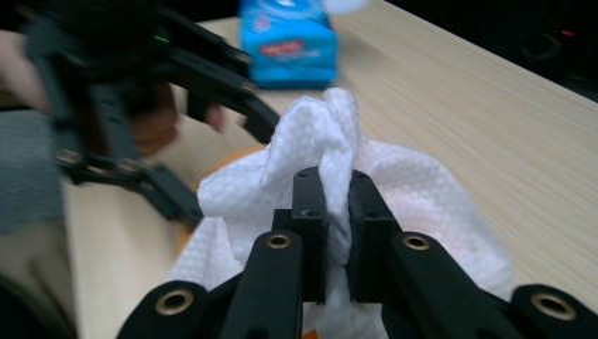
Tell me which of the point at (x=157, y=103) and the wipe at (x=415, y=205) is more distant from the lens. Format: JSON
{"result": "point at (x=157, y=103)"}
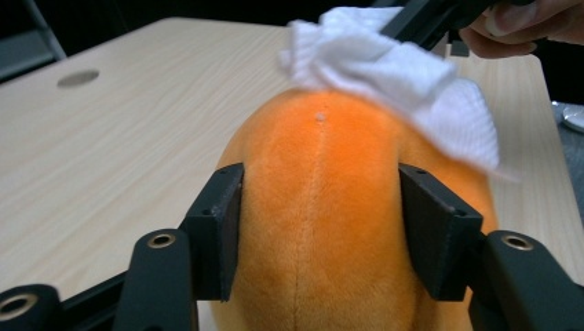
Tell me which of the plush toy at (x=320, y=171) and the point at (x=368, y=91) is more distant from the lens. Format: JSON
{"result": "point at (x=368, y=91)"}
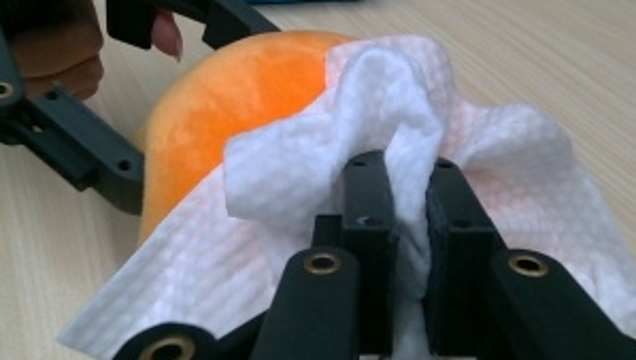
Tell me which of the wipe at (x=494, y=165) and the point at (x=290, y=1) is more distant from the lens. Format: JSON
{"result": "point at (x=290, y=1)"}
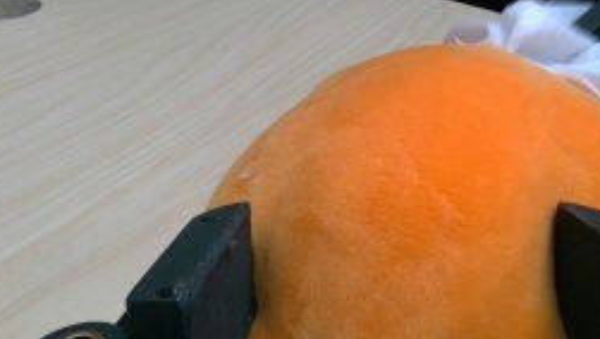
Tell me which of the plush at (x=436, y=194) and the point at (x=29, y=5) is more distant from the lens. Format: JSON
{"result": "point at (x=29, y=5)"}
